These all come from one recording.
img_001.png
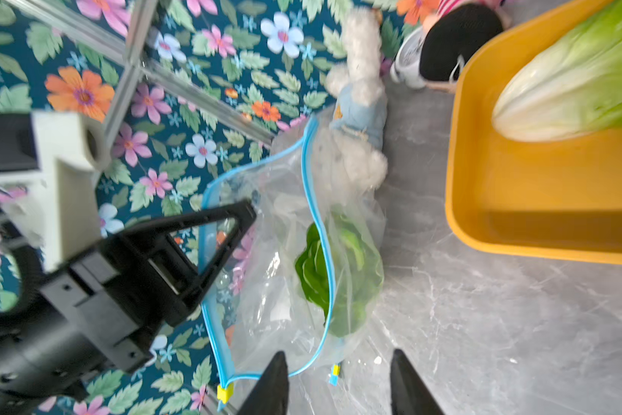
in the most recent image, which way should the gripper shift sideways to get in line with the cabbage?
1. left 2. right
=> 2.
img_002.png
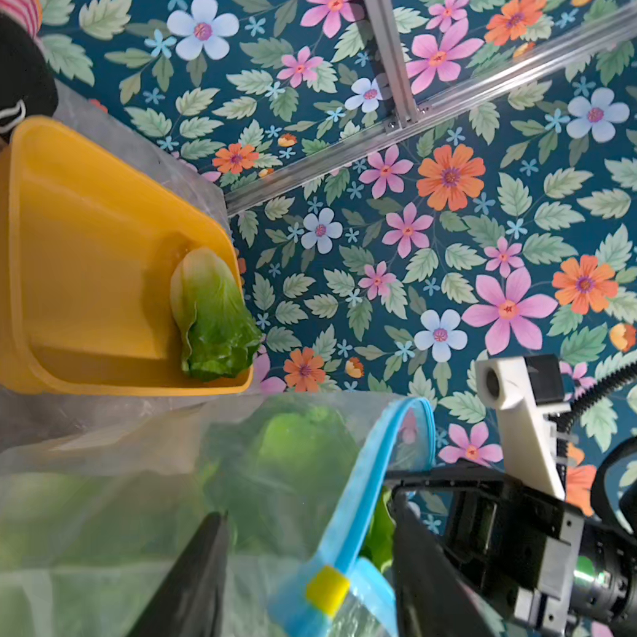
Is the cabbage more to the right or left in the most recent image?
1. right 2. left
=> 2.
